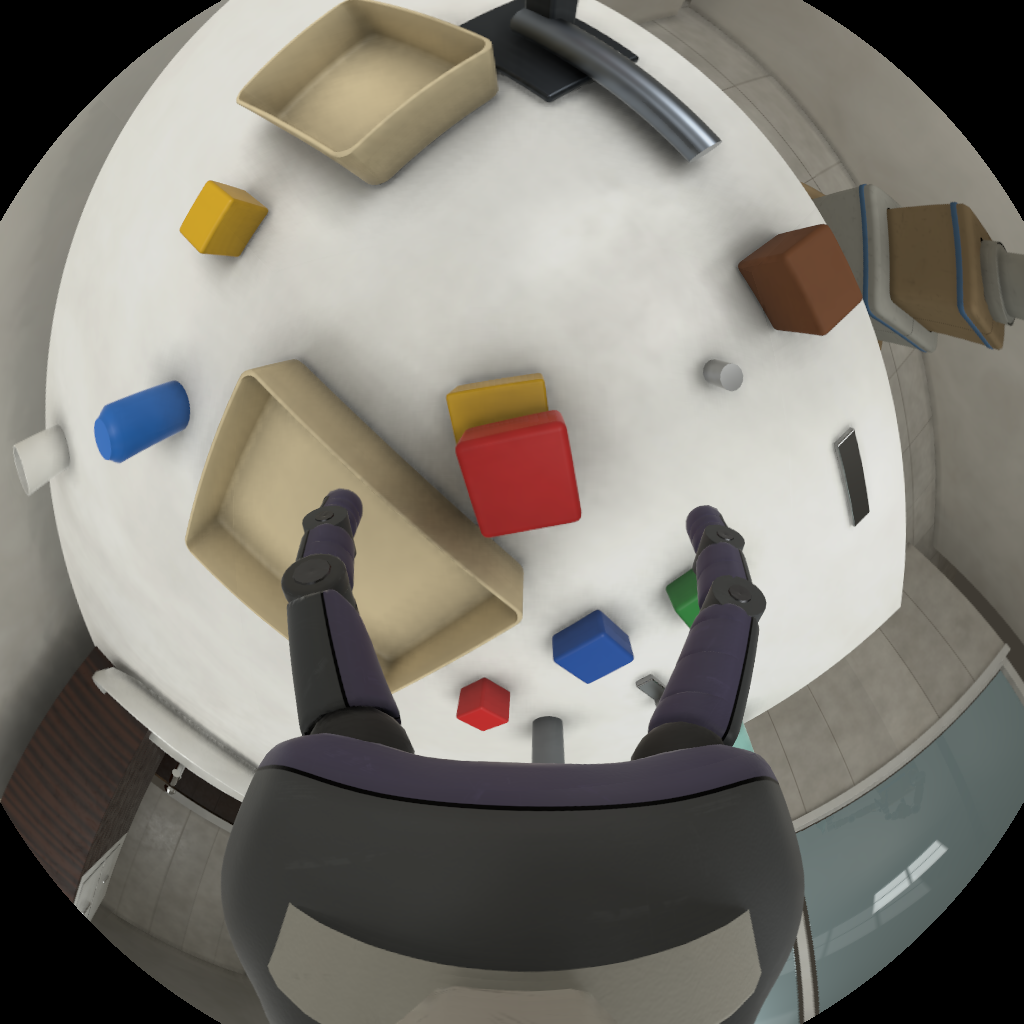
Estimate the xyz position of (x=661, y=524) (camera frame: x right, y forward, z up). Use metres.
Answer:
(0.104, 0.232, -0.009)

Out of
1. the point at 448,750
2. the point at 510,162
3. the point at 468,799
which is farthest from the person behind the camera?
the point at 448,750

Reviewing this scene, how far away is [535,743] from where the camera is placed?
0.331 metres

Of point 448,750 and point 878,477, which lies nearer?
point 878,477

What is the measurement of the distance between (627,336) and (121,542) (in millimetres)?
647

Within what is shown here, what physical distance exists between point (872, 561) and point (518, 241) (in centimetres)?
45.0

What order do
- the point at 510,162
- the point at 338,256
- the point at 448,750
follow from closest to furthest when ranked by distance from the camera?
the point at 510,162, the point at 338,256, the point at 448,750

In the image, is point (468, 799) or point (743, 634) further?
point (743, 634)

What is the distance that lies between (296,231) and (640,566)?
1.091ft

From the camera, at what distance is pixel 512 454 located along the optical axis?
15.0 centimetres

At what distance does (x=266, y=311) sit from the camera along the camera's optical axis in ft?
0.550

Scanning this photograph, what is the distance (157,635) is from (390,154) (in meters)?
0.762

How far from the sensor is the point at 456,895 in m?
0.018

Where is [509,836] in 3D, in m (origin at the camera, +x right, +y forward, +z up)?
(0.000, 0.025, -0.032)

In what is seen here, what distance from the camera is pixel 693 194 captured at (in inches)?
5.00

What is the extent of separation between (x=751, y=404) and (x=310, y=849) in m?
0.265

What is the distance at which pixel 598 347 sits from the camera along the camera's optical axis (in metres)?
0.180

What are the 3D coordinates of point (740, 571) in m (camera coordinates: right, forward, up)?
(0.069, 0.091, -0.018)

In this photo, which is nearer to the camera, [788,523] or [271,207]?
[271,207]

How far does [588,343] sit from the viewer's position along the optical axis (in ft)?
0.587

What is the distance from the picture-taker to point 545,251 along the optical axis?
0.155 metres

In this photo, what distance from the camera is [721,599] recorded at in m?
0.080

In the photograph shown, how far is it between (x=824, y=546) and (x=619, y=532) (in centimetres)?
21.3
